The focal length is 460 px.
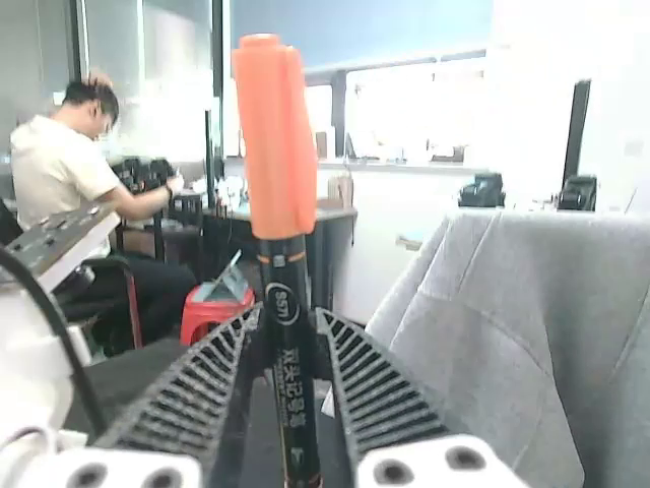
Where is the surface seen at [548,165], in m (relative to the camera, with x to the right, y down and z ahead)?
(1.000, -0.325, 2.026)

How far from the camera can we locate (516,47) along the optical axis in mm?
2080

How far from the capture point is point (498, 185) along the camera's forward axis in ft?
4.263

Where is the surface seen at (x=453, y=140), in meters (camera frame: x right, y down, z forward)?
(0.674, -0.499, 2.336)

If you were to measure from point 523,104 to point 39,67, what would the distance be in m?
2.946

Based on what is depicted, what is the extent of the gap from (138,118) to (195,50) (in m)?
0.660

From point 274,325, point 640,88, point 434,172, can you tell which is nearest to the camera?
point 274,325

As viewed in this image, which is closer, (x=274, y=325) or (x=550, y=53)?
(x=274, y=325)

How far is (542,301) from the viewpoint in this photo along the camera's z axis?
45.4cm

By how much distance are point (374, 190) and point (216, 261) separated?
98.5 cm

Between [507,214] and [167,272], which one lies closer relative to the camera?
[507,214]

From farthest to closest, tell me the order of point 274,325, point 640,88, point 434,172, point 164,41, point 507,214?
point 164,41 > point 434,172 > point 640,88 > point 507,214 > point 274,325

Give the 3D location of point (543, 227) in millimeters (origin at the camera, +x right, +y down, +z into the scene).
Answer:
(207, -11, 428)

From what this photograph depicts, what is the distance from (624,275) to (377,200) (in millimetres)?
2226

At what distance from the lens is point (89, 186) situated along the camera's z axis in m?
1.554

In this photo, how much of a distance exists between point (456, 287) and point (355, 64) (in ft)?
8.179

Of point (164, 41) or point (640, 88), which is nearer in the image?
point (640, 88)

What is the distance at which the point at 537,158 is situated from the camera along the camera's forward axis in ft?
6.755

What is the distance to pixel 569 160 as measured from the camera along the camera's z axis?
4.788 feet

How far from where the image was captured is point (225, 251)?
2574 millimetres

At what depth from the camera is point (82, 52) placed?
3066 millimetres

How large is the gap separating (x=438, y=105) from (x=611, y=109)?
785 millimetres

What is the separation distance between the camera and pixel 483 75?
2.195 m
